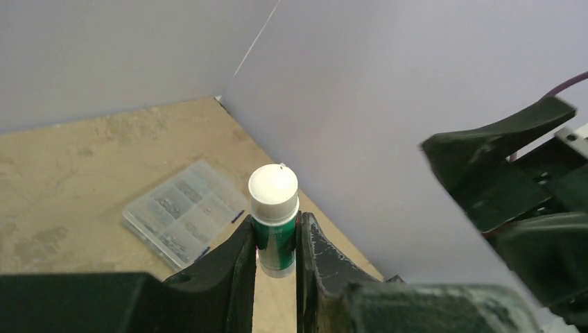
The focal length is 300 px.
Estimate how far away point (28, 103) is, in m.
0.456
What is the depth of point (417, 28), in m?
0.625
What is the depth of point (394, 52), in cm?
66.0
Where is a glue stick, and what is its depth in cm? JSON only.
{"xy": [272, 180], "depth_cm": 10.7}
